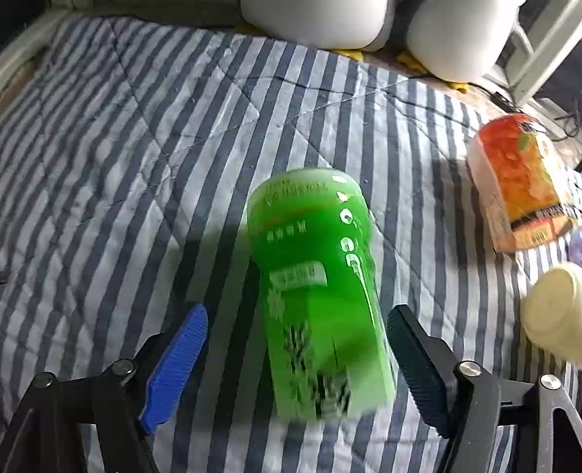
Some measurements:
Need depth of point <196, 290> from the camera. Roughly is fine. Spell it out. eighteen centimetres
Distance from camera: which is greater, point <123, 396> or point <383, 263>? point <383, 263>
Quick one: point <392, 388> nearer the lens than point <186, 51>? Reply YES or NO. YES
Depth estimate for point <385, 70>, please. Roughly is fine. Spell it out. twenty-seven centimetres
